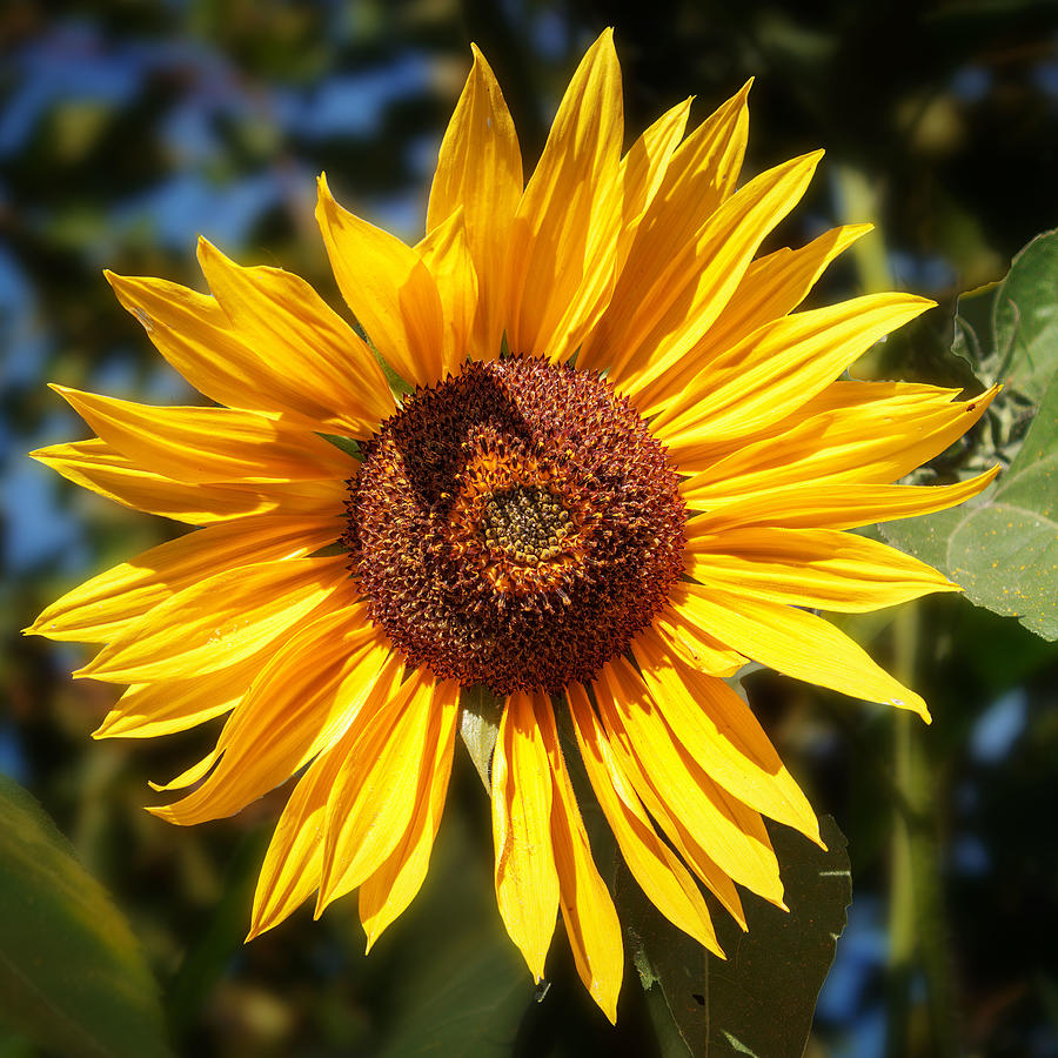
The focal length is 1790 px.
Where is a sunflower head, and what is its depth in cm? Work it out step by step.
Position in the image: (517, 519)
Edge pixels: (158, 815), (863, 229)
Apparent span = √((863 − 158)² + (815 − 229)²) = 917 px
True span ≈ 14.7 cm
Distance = focal length × true span / apparent span = 1790 × 14.7 / 917 = 28.7 cm
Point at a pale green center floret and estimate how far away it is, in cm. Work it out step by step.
Position in the image: (526, 523)
Edge pixels: (484, 511), (567, 534)
Apparent span = √((567 − 484)² + (534 − 511)²) = 86 px
True span ≈ 1.4 cm
Distance = focal length × true span / apparent span = 1790 × 1.4 / 86 = 29.1 cm
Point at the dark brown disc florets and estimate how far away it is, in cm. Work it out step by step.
Position in the image: (515, 526)
Edge pixels: (360, 582), (670, 469)
Apparent span = √((670 − 360)² + (582 − 469)²) = 330 px
True span ≈ 5.5 cm
Distance = focal length × true span / apparent span = 1790 × 5.5 / 330 = 29.8 cm
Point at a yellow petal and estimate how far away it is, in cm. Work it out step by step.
Position in the image: (570, 215)
Edge pixels: (542, 354), (608, 29)
Apparent span = √((608 − 542)² + (354 − 29)²) = 332 px
True span ≈ 5.2 cm
Distance = focal length × true span / apparent span = 1790 × 5.2 / 332 = 28.0 cm
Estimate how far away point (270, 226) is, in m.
0.388
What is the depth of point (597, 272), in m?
0.282
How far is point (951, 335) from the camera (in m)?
0.306
